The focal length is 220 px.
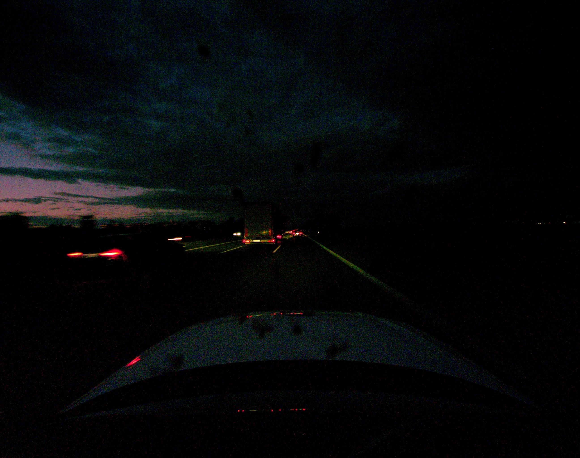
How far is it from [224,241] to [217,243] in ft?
8.04

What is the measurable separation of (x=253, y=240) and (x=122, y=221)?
39187 mm

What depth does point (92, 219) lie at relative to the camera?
3198 centimetres

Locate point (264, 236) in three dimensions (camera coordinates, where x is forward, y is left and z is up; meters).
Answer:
(17.60, 2.43, -0.69)

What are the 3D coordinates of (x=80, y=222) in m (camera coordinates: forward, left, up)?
(31.89, 31.44, 0.71)

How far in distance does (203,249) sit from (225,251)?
3425 mm

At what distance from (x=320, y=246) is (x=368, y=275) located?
12.4m

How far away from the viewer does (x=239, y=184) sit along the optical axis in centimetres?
1726

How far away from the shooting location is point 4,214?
2559 cm

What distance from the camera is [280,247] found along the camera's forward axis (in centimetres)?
1809

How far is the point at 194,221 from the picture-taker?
71.0 m

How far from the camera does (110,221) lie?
40.1 meters

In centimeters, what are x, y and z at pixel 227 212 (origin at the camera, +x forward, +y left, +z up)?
(1747, 536, 124)

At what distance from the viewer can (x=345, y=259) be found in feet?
34.6

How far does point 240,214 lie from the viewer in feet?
57.1

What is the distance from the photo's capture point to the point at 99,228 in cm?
3767

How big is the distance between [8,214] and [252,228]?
105 feet
